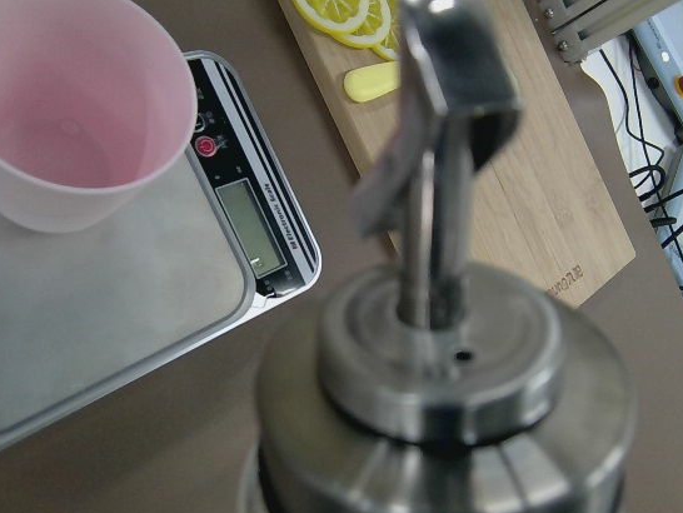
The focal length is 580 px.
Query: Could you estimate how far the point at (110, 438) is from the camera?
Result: 11 in
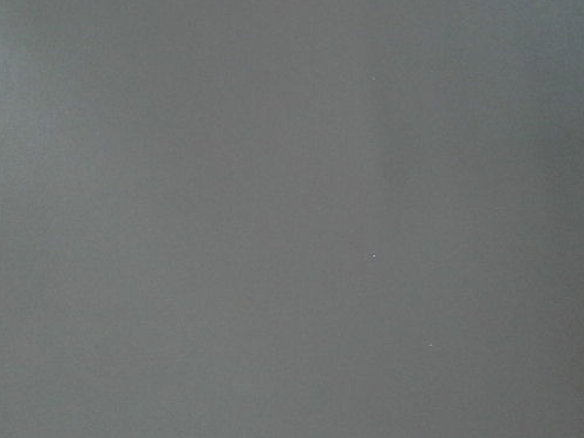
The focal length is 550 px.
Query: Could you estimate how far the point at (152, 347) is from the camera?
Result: 13 in
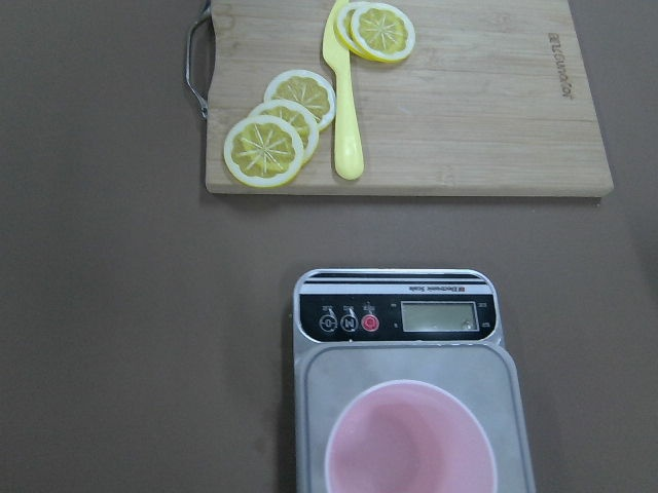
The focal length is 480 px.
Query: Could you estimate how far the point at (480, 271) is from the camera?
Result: 15 in
